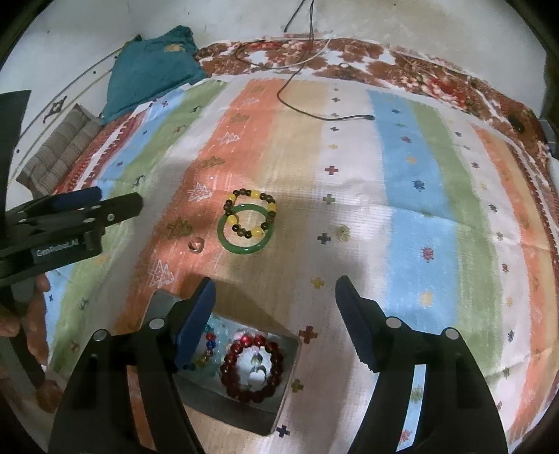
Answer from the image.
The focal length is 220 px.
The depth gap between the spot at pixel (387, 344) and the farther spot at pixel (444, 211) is 0.18 m.
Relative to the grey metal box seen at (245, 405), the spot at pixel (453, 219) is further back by 0.08 m.
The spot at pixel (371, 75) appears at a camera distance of 0.48 m.
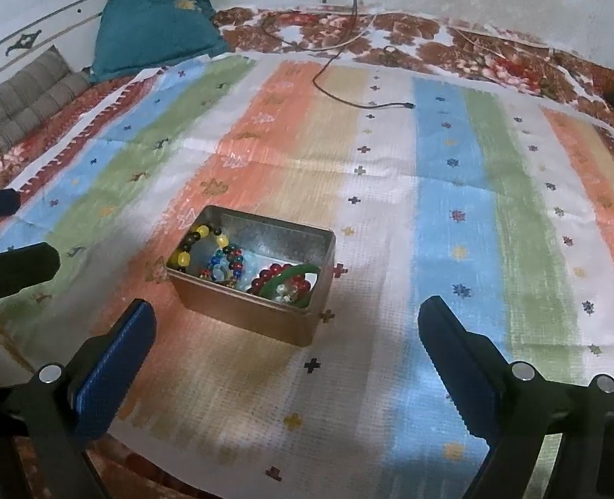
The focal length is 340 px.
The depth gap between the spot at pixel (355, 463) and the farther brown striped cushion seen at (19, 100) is 0.33 m.
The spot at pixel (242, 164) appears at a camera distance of 0.48 m.
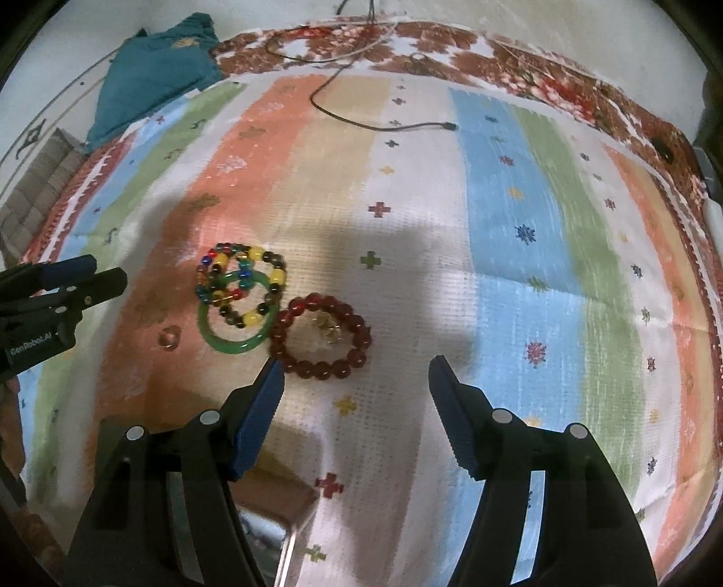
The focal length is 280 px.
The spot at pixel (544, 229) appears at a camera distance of 0.23 m.
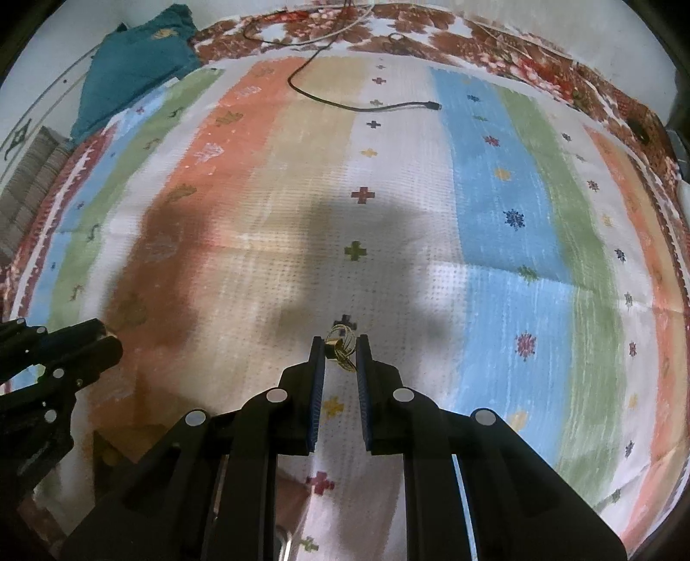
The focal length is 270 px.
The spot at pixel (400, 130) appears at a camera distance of 0.25 m.
